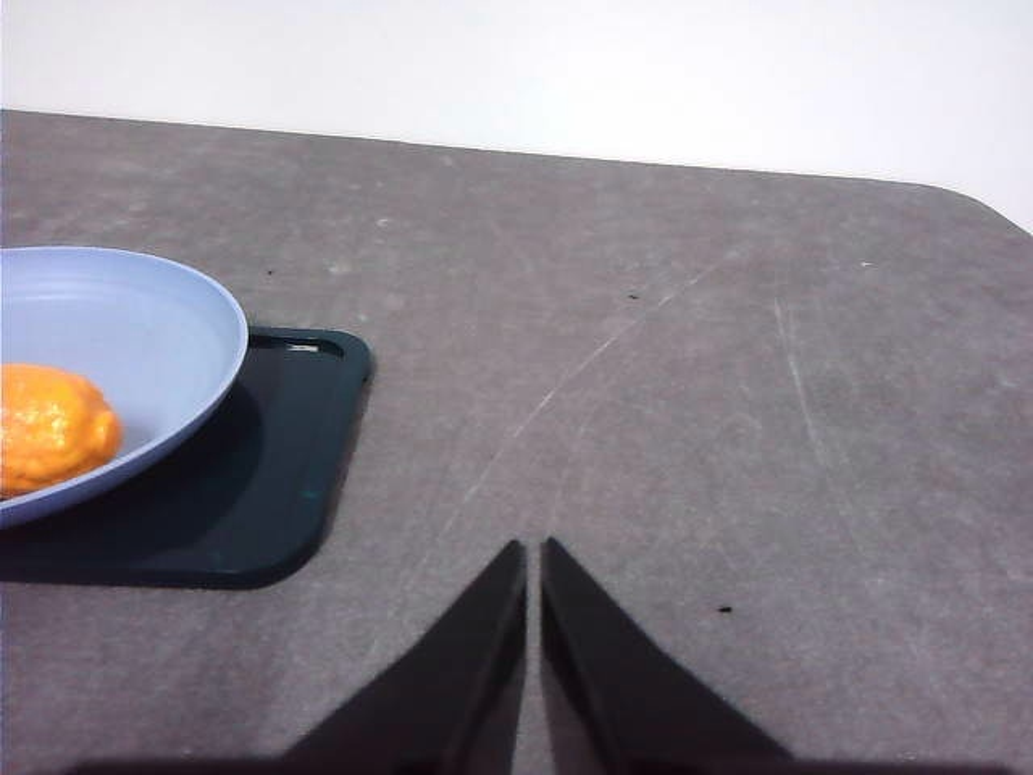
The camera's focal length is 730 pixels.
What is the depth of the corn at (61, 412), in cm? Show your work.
Physical span ≈ 4.1 cm
Edge pixels: (61, 370), (61, 481)
Apparent span = 481 − 370 = 111 px
Distance = focal length × physical span / apparent span = 730 × 4.1 / 111 = 27.0 cm
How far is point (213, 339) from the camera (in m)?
0.347
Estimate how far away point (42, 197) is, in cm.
50.7
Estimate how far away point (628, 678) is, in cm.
7.7
